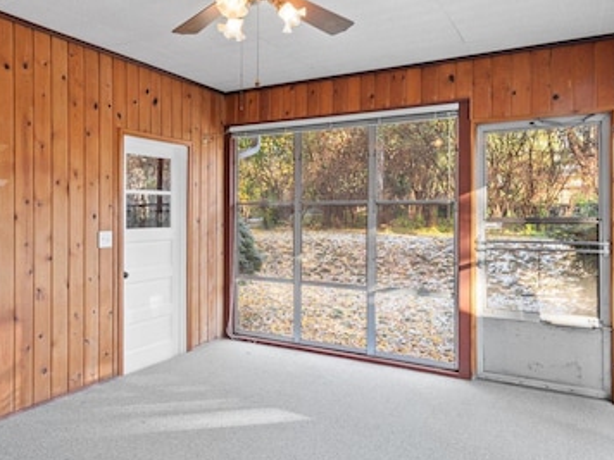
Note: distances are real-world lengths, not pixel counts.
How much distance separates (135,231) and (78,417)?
1.51m

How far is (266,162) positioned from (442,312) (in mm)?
2119

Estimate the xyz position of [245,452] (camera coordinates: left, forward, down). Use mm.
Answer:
(343, 2728, 1201)

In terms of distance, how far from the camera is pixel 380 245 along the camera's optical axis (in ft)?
14.4

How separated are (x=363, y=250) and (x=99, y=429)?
252 centimetres

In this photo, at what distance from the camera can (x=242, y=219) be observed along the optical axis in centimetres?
500

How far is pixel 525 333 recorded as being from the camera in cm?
386

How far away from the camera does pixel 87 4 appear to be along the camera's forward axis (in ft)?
8.97

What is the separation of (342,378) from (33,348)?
7.34 ft

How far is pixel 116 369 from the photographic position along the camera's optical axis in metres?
3.78

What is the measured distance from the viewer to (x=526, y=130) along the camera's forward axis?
383cm

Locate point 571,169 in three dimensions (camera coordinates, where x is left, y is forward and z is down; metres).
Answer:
(-1.90, 3.72, -0.45)

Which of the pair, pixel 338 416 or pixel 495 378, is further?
pixel 495 378

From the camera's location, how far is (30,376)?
10.3 ft

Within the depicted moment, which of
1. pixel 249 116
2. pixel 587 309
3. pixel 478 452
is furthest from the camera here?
pixel 249 116

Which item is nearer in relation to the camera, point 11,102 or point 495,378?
point 11,102

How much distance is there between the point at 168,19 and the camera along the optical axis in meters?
2.99

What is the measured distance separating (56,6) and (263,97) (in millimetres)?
2235

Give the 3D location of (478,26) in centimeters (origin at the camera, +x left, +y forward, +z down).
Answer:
(-112, 328, -135)

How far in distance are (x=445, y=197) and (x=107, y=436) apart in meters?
2.99

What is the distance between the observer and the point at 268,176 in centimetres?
483

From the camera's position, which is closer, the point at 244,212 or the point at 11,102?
the point at 11,102

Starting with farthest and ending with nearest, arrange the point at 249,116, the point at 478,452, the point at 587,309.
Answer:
the point at 249,116 > the point at 587,309 > the point at 478,452
